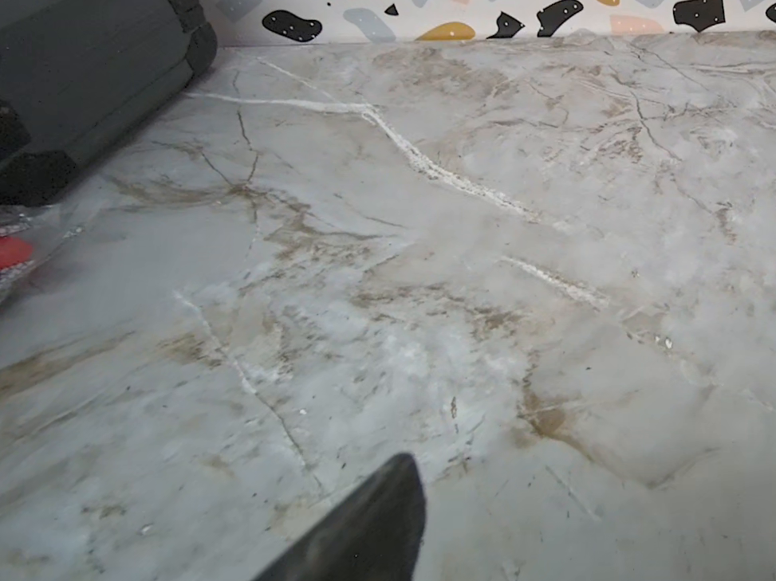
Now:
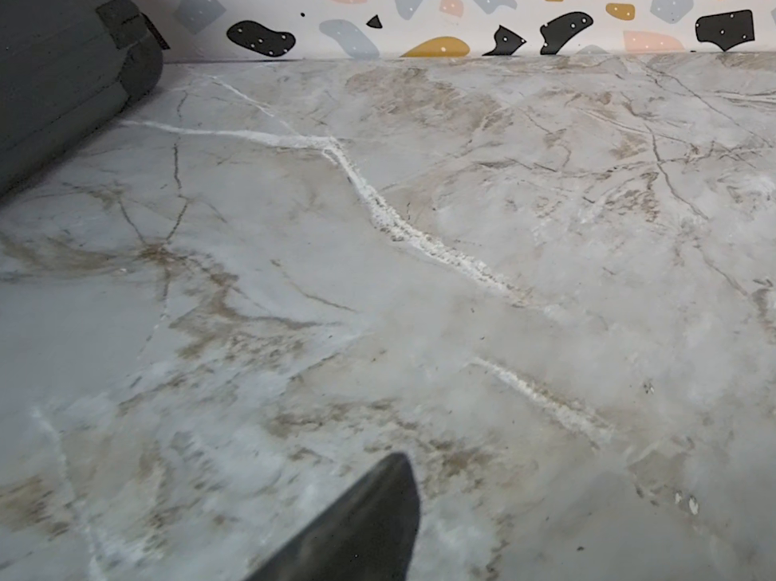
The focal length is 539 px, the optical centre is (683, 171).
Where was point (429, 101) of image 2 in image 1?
[446, 75]
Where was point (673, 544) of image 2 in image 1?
[654, 365]
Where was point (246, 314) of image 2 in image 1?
[322, 230]
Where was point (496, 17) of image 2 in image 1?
[498, 5]
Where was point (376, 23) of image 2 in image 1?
[393, 11]
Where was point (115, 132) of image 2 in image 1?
[185, 102]
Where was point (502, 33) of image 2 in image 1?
[504, 18]
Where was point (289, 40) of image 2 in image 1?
[317, 26]
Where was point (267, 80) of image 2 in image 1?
[305, 60]
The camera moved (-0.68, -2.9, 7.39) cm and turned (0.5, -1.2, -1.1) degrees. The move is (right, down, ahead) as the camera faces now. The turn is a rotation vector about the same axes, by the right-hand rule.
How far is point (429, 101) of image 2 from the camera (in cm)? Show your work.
Match in image 1: (446, 75)
Lens distortion: small
Corrected for the turn = (446, 75) rotated by (-0.5, 1.2, 1.1) degrees = (462, 76)
Disparity in x = 462 - 429 = 33 px
Pixels from centre = 462 - 683 = -221 px
Depth = (focal length * move right - pixels from centre * move ahead) / disparity = (539 * (-0.68) - (-221) * 7.39) / 33 = (-366.52 - (-1633.19)) / 33 = 1266.67 / 33 = 38.4 cm
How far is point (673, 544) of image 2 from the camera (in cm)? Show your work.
Match in image 1: (654, 365)
Lens distortion: small, but non-square pixels can throw off triangulation
Estimated depth ≈ 18.1 cm
